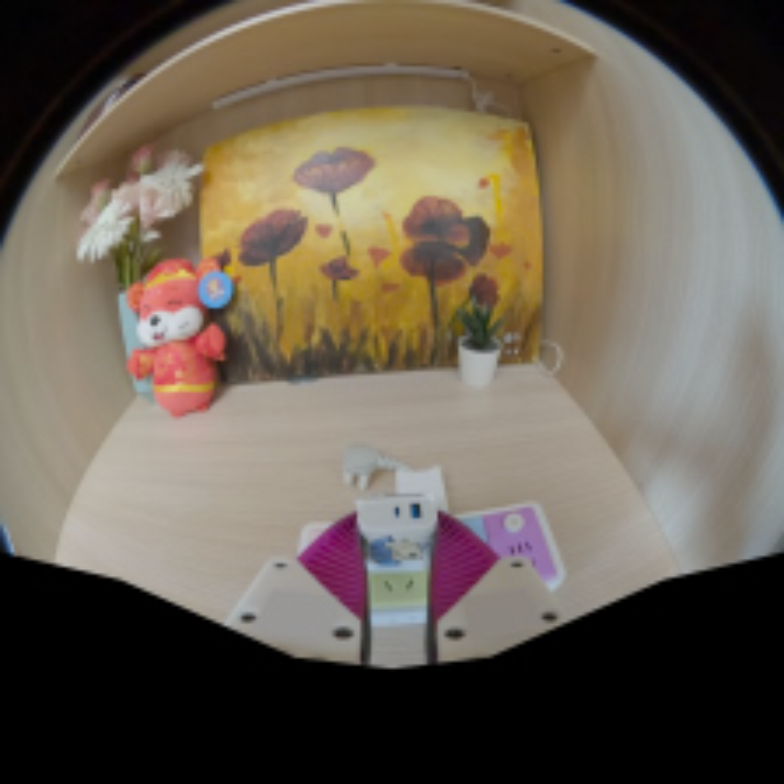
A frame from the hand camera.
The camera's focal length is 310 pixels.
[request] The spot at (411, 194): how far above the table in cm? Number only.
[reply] 25.4
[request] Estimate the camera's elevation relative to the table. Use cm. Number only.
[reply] 23.7
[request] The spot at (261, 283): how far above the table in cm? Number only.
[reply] 15.2
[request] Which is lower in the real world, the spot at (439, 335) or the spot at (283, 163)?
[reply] spot at (439, 335)
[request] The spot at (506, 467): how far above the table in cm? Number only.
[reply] 0.0
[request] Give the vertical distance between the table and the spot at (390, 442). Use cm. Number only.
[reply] 0.0
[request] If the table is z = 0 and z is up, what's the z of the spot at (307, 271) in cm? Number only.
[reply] 15.9
